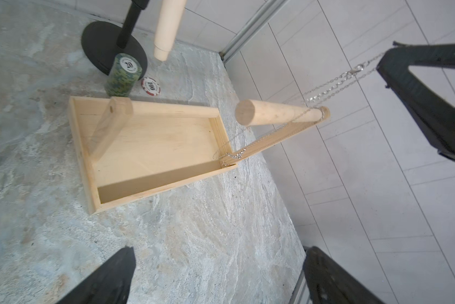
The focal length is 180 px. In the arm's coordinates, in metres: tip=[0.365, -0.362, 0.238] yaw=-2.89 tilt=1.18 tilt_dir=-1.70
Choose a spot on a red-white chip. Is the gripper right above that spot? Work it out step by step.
Red-white chip: at (150, 84)
Where the gripper would land: (103, 264)
Offset right in the picture ≈ -0.009 m (measured parallel to the ground, though from here the point appears right of the landing spot)
Offset up in the picture ≈ 0.297 m
Picture right, in the arm's axes = (cos(yaw), sin(yaw)) = (cos(-2.89), sin(-2.89)) = (-0.969, -0.249)
Picture up, in the arm's axes = (-sin(yaw), cos(yaw)) = (0.249, -0.969)
Move = offset right · picture right + offset up · picture up = -0.009 · (-0.969, -0.249) + 0.297 · (0.249, -0.969) = (0.083, -0.286) m
Goal = tip + move = (0.365, -0.362) + (0.083, -0.286) = (0.448, -0.648) m
Length of the move = √(0.083² + (-0.286)²) = 0.298 m
Lined up (within 0.02 m)? 0.298 ≥ 0.02, so no
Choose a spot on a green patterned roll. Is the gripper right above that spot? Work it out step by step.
Green patterned roll: at (126, 70)
Where the gripper would land: (103, 264)
Offset right in the picture ≈ -0.060 m (measured parallel to the ground, though from here the point appears right of the landing spot)
Offset up in the picture ≈ 0.236 m
Picture right, in the arm's axes = (cos(yaw), sin(yaw)) = (cos(-2.89), sin(-2.89)) = (-0.969, -0.249)
Picture up, in the arm's axes = (-sin(yaw), cos(yaw)) = (0.249, -0.969)
Move = offset right · picture right + offset up · picture up = -0.060 · (-0.969, -0.249) + 0.236 · (0.249, -0.969) = (0.117, -0.214) m
Goal = tip + move = (0.365, -0.362) + (0.117, -0.214) = (0.482, -0.576) m
Length of the move = √(0.117² + (-0.214)²) = 0.244 m
Lined up (within 0.02 m)? 0.244 ≥ 0.02, so no
